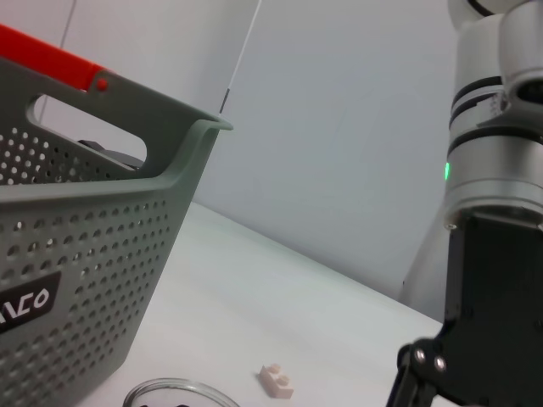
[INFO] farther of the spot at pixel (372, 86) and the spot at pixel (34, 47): spot at pixel (372, 86)
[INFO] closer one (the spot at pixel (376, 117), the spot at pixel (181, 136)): spot at pixel (181, 136)
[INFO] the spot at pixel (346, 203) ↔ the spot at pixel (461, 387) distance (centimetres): 64.8
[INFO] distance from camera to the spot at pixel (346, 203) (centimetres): 85.2
